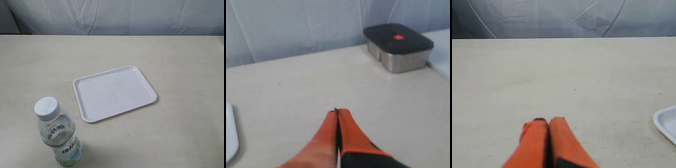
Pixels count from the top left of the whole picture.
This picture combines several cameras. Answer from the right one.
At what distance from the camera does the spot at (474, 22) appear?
78.1 cm.
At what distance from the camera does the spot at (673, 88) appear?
53.3 cm.
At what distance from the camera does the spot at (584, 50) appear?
65.9 cm.
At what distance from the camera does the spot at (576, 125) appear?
43.0 cm.
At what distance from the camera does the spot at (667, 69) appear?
59.4 cm.
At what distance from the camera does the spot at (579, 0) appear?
74.9 cm.
